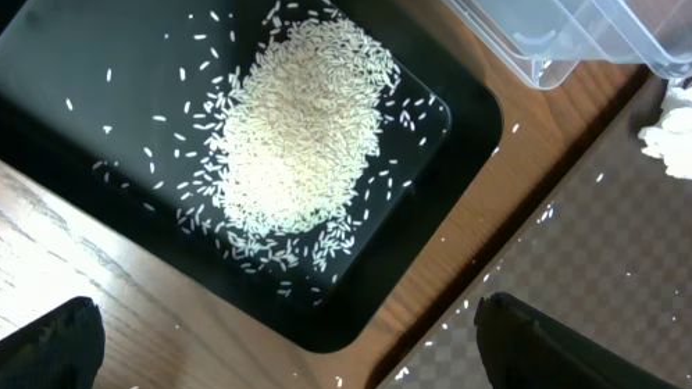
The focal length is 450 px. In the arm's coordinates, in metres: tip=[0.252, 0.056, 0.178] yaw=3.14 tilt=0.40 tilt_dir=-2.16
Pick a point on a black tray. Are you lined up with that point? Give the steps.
Black tray: at (53, 17)
Where the gripper would land: (215, 178)
Offset right in the picture ≈ -0.087 m
Offset up in the picture ≈ 0.092 m
Picture right, in the arm's axes = (cos(yaw), sin(yaw)) = (cos(3.14), sin(3.14)) = (-1.000, 0.002)
Picture up, in the arm's axes = (-sin(yaw), cos(yaw)) = (-0.002, -1.000)
Move = offset right × picture right + offset up × picture up = -0.087 × (-1.000, 0.002) + 0.092 × (-0.002, -1.000) = (0.087, -0.092) m
New position = tip + move = (0.252, 0.056) + (0.087, -0.092) = (0.339, -0.036) m
Distance to move = √(0.087² + (-0.092)²) = 0.127 m
Lined up (within 0.02 m)? 0.127 ≥ 0.02, so no
